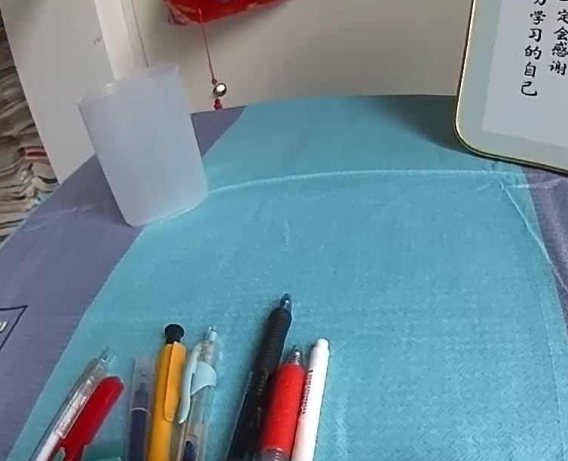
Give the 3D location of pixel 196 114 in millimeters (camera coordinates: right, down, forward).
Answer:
(-102, -133, 513)

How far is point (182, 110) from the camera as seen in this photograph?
29.4 cm

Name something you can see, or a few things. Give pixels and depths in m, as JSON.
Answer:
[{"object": "yellow pen", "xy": [163, 413], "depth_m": 0.170}, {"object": "red gel pen", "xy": [279, 413], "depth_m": 0.156}, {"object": "frosted cup", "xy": [145, 141], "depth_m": 0.289}]

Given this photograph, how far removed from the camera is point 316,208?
282mm

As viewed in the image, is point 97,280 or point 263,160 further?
point 263,160

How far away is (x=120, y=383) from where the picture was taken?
0.653ft

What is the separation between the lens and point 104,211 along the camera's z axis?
35.8 cm

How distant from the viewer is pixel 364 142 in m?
0.350

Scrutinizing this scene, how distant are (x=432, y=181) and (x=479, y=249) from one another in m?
0.074

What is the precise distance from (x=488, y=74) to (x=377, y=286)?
0.184m

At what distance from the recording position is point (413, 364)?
0.170 meters

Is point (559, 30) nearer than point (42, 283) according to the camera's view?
Yes

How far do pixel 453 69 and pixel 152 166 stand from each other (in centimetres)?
46.4

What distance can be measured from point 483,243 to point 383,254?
0.052 m

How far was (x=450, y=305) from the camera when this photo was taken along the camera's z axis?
192 mm

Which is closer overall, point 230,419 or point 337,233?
point 230,419

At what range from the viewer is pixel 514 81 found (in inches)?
11.01

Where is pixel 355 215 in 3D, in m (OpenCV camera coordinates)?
(0.040, -0.009, 0.266)
